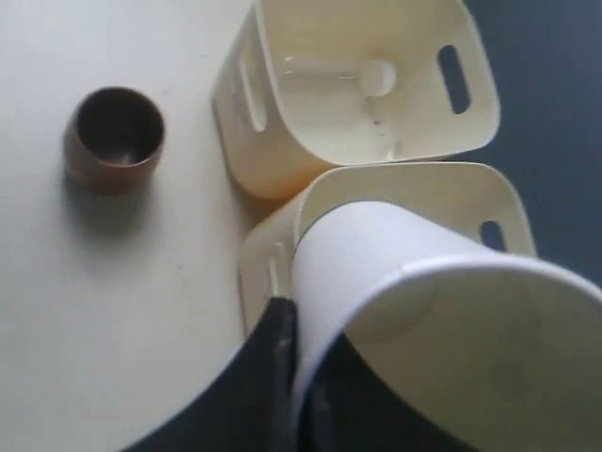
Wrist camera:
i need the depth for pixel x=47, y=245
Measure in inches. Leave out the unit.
14.6
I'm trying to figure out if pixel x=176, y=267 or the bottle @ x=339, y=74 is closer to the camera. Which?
pixel x=176, y=267
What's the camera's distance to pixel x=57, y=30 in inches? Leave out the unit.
16.5
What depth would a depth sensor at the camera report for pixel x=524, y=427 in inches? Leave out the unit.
5.1
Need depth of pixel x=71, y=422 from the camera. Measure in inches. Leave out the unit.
13.8
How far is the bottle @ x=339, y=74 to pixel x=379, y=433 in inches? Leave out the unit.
20.9
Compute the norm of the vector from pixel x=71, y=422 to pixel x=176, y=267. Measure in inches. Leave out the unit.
5.4
